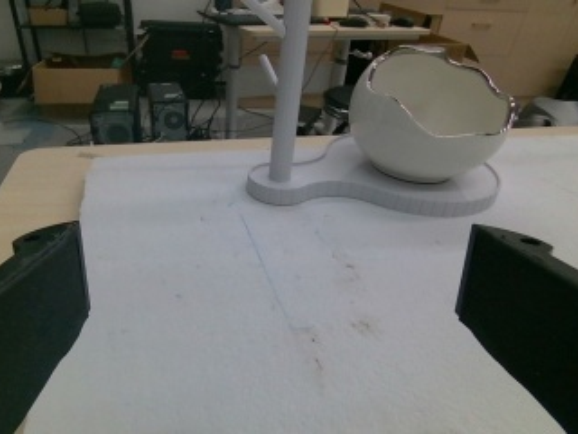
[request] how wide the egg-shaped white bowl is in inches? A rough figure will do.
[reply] 5
